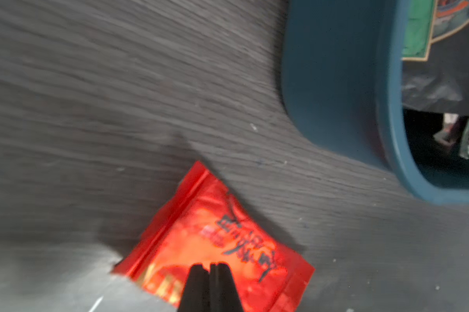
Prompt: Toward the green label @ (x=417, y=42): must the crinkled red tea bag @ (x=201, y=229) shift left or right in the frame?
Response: right

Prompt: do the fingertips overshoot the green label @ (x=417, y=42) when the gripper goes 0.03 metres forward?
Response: no

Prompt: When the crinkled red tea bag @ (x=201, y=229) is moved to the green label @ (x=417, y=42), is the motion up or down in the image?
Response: up

